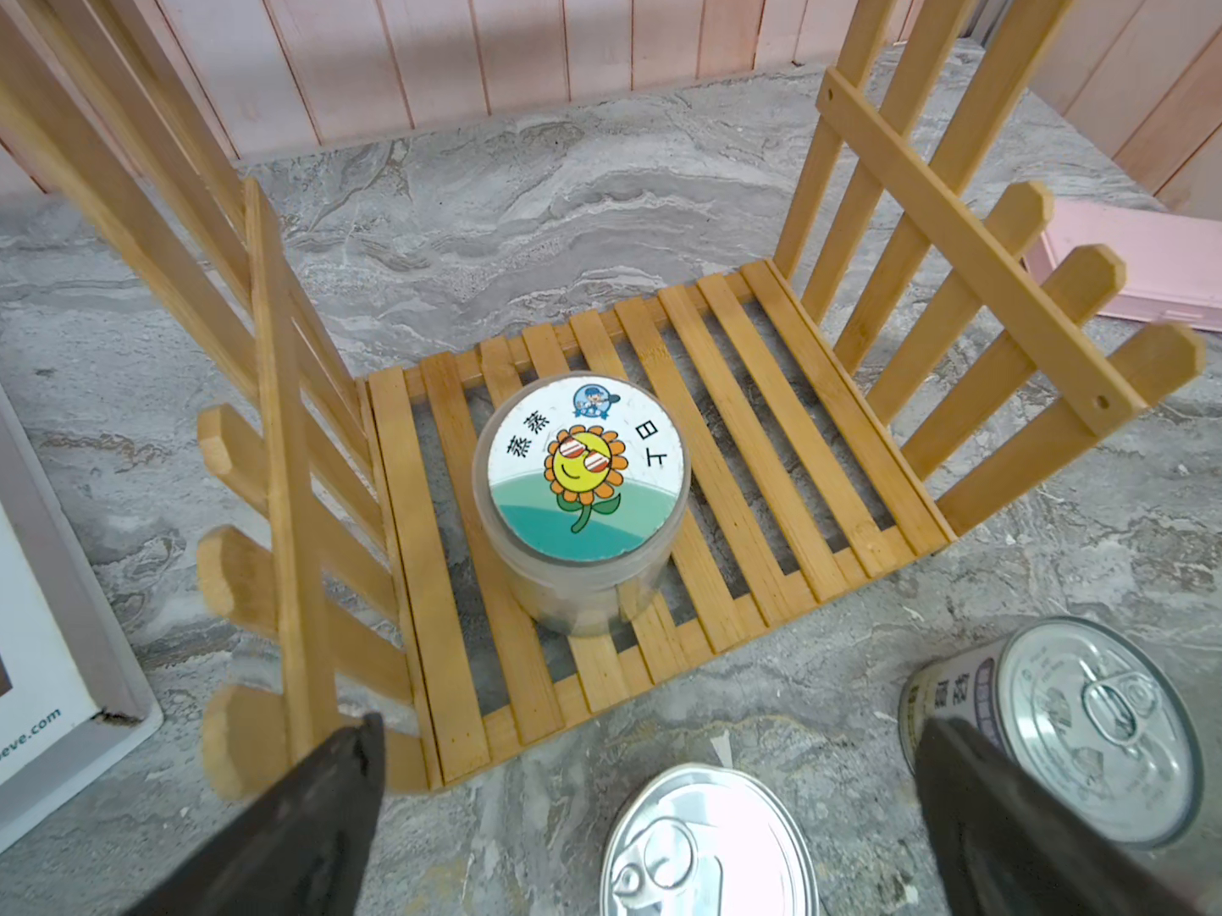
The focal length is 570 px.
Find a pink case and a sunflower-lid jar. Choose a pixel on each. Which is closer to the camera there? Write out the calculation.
Pink case: at (1214, 275), depth ≈ 40.9 cm
Sunflower-lid jar: at (582, 469), depth ≈ 21.3 cm
Comparison: 21.3 < 40.9
Answer: sunflower-lid jar
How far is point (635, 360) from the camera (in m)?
0.368
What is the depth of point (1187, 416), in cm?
38.3
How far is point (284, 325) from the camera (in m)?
0.202
